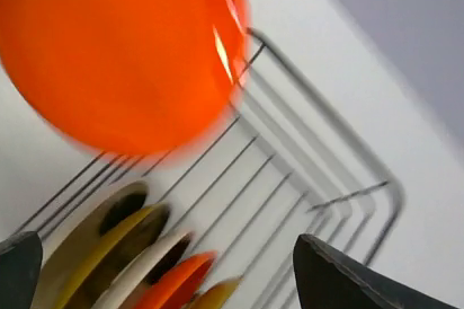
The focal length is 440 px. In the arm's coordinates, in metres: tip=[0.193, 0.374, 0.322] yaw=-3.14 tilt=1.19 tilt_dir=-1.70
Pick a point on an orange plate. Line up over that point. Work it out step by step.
Orange plate: at (118, 27)
Going straight down, the gripper lands at: (96, 285)
Offset right in the image ≈ -0.012 m, ignoring height (the point only appears right of the landing spot because of the viewpoint)
Offset up in the image ≈ 0.121 m
Image right, in the arm's axes = (cos(yaw), sin(yaw)) = (cos(-3.14), sin(-3.14)) = (-1.000, -0.002)
Image up, in the arm's axes = (-sin(yaw), cos(yaw)) = (0.002, -1.000)
Move = offset right * image right + offset up * image up = -0.012 * (-1.000, -0.002) + 0.121 * (0.002, -1.000) = (0.012, -0.121) m
New position = tip + move = (0.193, 0.374) + (0.012, -0.121) = (0.205, 0.253) m
Length of the move = sqrt(0.012^2 + (-0.121)^2) = 0.122 m
Lined up before moving (within 0.02 m)? 0.122 >= 0.02, so no
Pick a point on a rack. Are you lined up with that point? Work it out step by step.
Rack: at (283, 173)
Going straight down, the gripper lands at: (96, 285)
Offset right in the image ≈ 0.236 m
Offset up in the image ≈ 0.153 m
Image right, in the arm's axes = (cos(yaw), sin(yaw)) = (cos(-3.14), sin(-3.14)) = (-1.000, -0.002)
Image up, in the arm's axes = (-sin(yaw), cos(yaw)) = (0.002, -1.000)
Move = offset right * image right + offset up * image up = 0.236 * (-1.000, -0.002) + 0.153 * (0.002, -1.000) = (-0.236, -0.153) m
New position = tip + move = (0.193, 0.374) + (-0.236, -0.153) = (-0.043, 0.221) m
Length of the move = sqrt((-0.236)^2 + (-0.153)^2) = 0.281 m
Lined up (within 0.02 m)? 0.281 >= 0.02, so no
